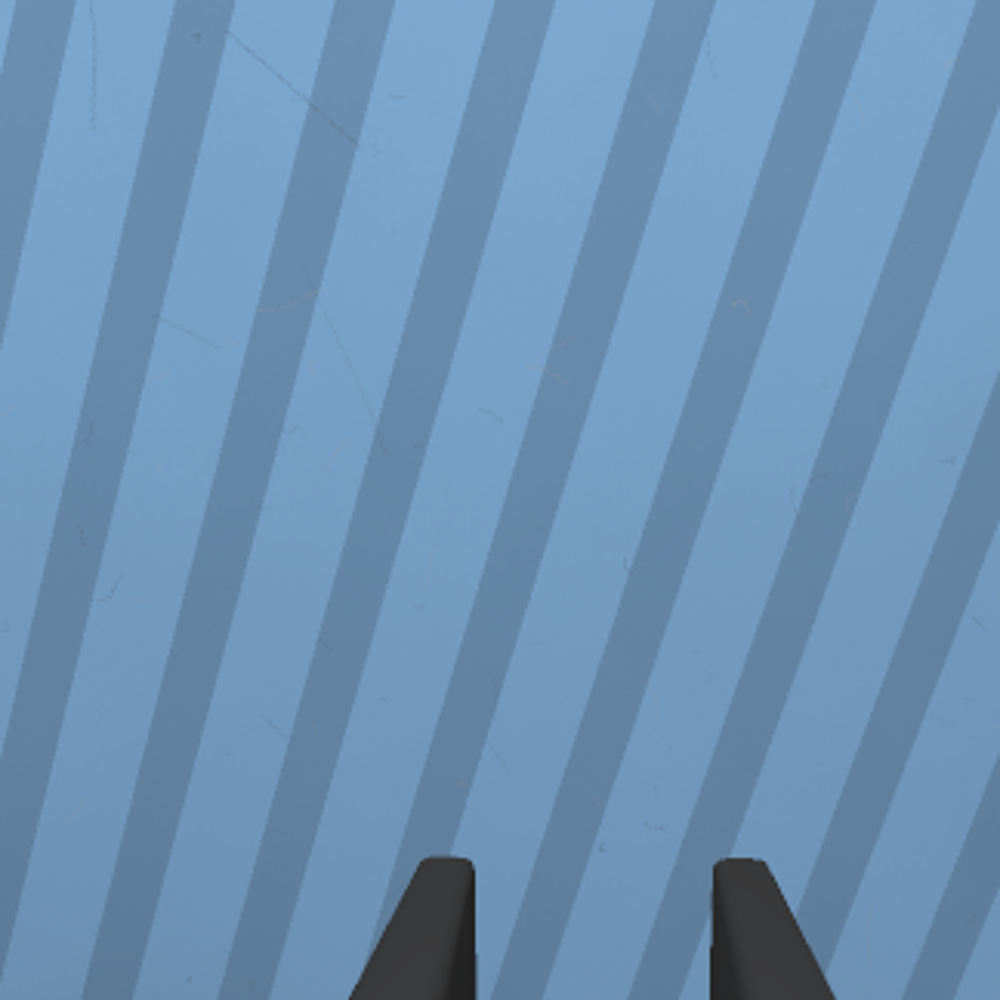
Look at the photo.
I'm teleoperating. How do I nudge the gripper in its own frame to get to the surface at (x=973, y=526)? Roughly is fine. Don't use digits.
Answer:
Right by six centimetres, up by three centimetres, forward by eight centimetres.
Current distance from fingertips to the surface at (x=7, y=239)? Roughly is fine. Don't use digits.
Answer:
Fourteen centimetres.
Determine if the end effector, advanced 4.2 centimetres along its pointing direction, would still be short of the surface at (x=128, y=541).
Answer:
Yes.
